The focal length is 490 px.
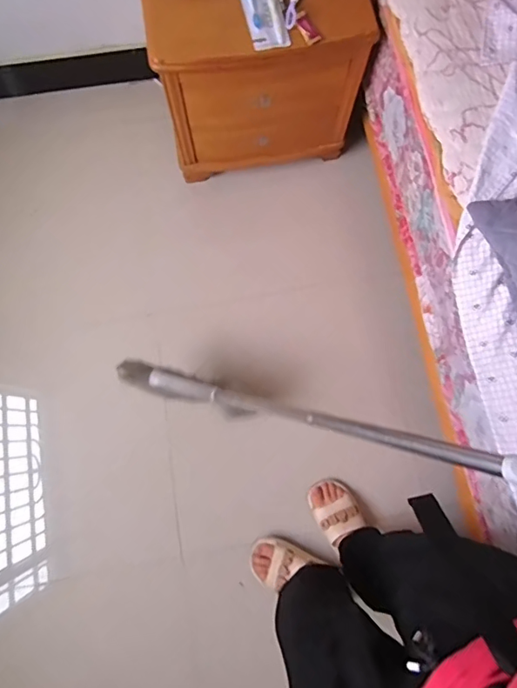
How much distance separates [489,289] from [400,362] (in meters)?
0.727

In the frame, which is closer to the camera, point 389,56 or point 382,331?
point 389,56

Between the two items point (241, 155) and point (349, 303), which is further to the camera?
point (349, 303)

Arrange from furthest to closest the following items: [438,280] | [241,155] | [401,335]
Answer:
[401,335] → [241,155] → [438,280]

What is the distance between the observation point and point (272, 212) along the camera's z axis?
1.483m

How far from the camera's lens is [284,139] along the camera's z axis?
4.131ft

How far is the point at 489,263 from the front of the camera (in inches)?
32.51

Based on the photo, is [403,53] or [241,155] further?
[241,155]

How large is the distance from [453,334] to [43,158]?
5.434ft

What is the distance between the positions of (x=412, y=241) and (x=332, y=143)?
441 millimetres

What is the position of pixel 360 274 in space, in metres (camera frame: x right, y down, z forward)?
(0.326, -0.224, 1.526)

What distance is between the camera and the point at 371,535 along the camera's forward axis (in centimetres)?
111.7

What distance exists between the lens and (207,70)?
3.124 ft

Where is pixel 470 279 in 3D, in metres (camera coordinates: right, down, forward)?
(0.374, -0.115, 0.845)

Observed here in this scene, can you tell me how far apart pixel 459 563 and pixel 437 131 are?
734 millimetres

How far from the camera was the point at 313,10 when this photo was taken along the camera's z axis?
0.950 m

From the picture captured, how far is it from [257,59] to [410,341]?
937 mm

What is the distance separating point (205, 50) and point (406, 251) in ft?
2.003

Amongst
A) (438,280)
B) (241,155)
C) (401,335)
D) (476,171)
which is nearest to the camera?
(476,171)

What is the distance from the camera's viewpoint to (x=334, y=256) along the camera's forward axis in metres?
1.525

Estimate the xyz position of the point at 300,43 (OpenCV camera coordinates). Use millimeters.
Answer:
(85, -601, 919)

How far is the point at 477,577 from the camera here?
51.3 centimetres

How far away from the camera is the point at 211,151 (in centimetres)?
126.7
